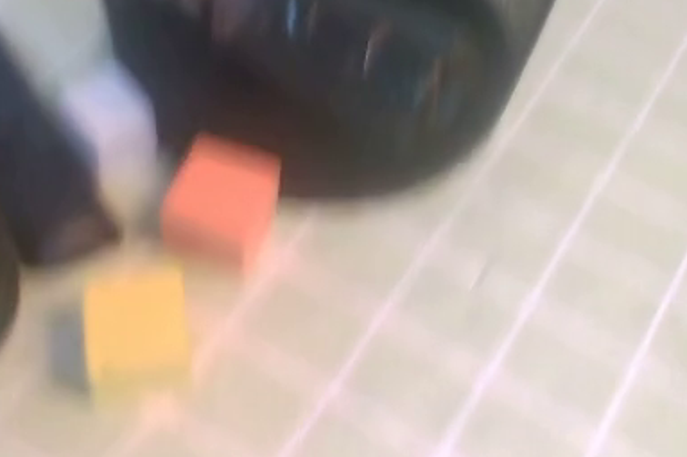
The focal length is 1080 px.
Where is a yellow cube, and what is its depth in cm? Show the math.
Position in the image: (137, 339)
Endpoints: (128, 271), (142, 387)
Size in pixels = sqrt((142 - 128)^2 + (387 - 271)^2) = 117 px
Actual size ≈ 4.2 cm
Distance = focal length * actual size / size in pixels = 1080 * 4.2 / 117 = 38.8 cm
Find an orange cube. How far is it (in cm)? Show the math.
Position in the image: (221, 199)
Endpoints: (172, 186), (274, 216)
Size in pixels = sqrt((274 - 172)^2 + (216 - 186)^2) = 106 px
Actual size ≈ 4.4 cm
Distance = focal length * actual size / size in pixels = 1080 * 4.4 / 106 = 44.8 cm
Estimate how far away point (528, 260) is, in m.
0.464
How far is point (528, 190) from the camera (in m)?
0.487
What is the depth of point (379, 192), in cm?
47.3
